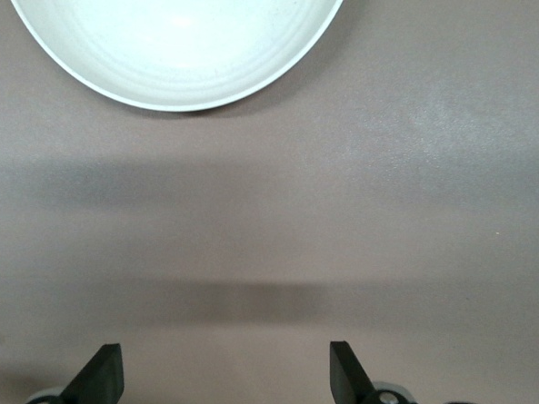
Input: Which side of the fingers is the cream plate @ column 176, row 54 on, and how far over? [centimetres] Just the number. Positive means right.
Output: -3.2
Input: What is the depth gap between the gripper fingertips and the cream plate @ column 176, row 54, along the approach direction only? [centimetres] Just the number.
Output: 6.1
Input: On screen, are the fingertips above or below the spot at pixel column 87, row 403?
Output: above
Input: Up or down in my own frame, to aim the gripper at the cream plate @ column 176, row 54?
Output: up
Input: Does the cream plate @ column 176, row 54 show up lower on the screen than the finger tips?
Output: no
